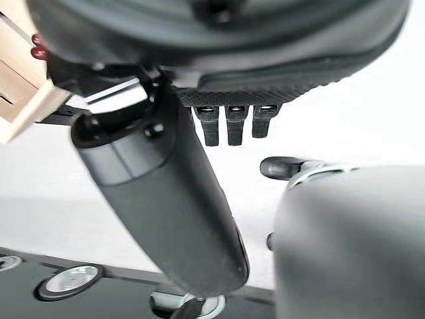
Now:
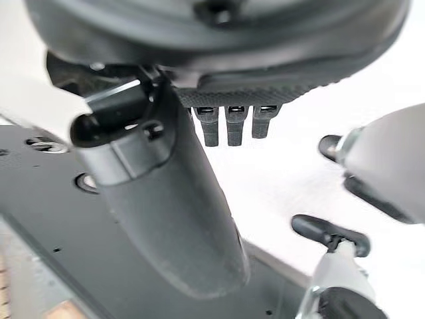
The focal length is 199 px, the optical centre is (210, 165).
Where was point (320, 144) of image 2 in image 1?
[260, 167]
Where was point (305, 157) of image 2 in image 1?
[253, 181]
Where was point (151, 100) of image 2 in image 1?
on the gripper
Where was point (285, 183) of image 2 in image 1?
[248, 210]
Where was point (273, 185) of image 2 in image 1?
[238, 217]
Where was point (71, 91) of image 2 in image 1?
on the gripper
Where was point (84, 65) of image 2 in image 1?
on the gripper
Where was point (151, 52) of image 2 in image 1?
on the gripper
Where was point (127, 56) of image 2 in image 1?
on the gripper
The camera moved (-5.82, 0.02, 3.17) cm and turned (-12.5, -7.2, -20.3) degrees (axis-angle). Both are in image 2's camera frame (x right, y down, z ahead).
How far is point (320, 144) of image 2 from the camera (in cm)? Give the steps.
In image 1: (260, 167)
Lens distortion: small
Corrected for the turn = (260, 167) rotated by (12.5, 7.2, 20.3) degrees = (292, 146)
Parallax in x = 292 - 320 = -28 px
Pixels from centre = 292 - 210 = 82 px
Depth = (focal length * move right - pixels from centre * move ahead) / parallax = (199 * (-5.82) - 82 * 3.17) / (-28) = (-1158.18 - 259.94) / (-28) = -1418.12 / (-28) = 50.6 cm
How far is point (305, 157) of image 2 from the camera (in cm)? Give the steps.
In image 1: (253, 181)
Lens distortion: small
Corrected for the turn = (253, 181) rotated by (12.5, 7.2, 20.3) degrees = (279, 157)
Parallax in x = 279 - 305 = -26 px
Pixels from centre = 279 - 210 = 69 px
Depth = (focal length * move right - pixels from centre * move ahead) / parallax = (199 * (-5.82) - 69 * 3.17) / (-26) = (-1158.18 - 218.73) / (-26) = -1376.91 / (-26) = 53.0 cm
